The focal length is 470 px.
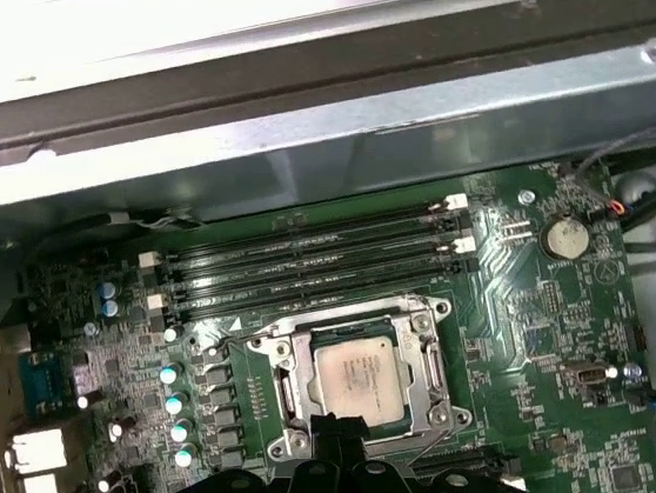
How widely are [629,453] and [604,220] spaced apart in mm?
116

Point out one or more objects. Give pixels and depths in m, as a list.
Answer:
- cpu cover [426,370]: 0.226 m
- coin battery [567,237]: 0.230 m

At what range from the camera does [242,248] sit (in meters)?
0.231

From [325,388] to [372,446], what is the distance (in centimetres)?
3.8

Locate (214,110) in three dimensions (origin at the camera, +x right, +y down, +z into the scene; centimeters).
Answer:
(-2.1, -2.5, 8.5)

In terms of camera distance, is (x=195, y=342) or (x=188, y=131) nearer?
(x=188, y=131)

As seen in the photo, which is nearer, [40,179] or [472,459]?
[40,179]

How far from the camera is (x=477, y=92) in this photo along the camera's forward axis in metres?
0.087

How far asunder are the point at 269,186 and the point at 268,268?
61mm

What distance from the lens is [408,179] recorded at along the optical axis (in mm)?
221

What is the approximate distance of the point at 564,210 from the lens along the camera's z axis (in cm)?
23.6

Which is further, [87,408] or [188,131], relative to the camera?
[87,408]

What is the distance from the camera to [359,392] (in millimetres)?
223

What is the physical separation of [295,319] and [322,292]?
0.019 m

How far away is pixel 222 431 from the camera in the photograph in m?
0.224

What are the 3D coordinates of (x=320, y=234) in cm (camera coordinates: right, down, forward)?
(-0.4, -0.6, 23.2)

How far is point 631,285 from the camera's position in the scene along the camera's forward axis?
0.236 m

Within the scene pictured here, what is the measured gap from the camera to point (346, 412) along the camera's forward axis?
0.223 meters
